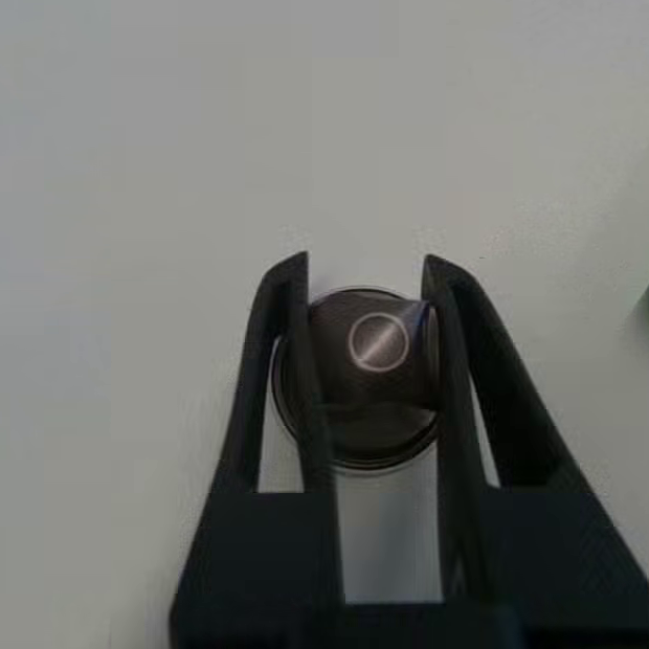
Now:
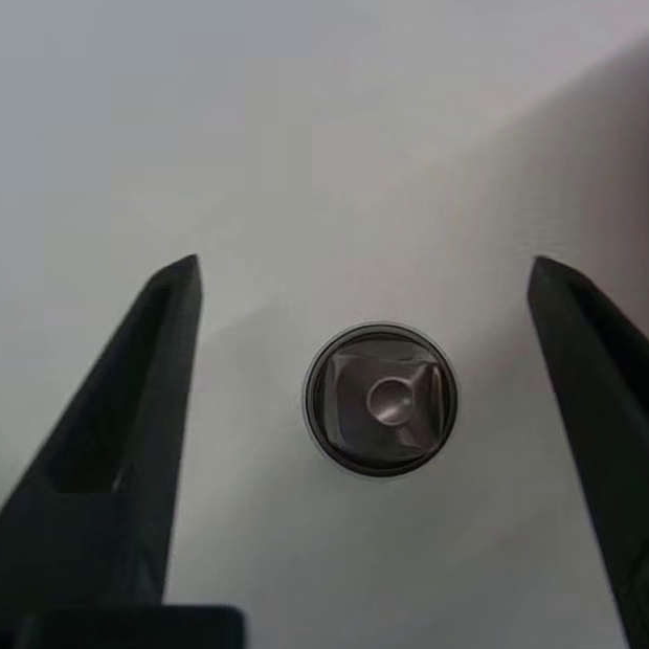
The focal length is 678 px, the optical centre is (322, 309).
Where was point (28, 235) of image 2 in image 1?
out of view
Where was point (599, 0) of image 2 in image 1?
out of view
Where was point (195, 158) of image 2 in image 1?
out of view
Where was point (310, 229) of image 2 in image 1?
out of view
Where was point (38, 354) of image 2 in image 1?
out of view
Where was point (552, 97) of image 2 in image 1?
out of view
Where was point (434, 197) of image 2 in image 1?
out of view
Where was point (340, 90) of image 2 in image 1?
out of view
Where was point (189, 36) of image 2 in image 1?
out of view
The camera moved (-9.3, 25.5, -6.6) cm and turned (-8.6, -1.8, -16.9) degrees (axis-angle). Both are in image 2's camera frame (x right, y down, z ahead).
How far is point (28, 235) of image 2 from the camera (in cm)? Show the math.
Same point in image 1: out of view, so can't triangulate
Depth by eye: about 17.4 cm
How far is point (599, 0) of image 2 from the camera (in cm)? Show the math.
Same point in image 1: out of view, so can't triangulate
Depth by eye: about 17.7 cm
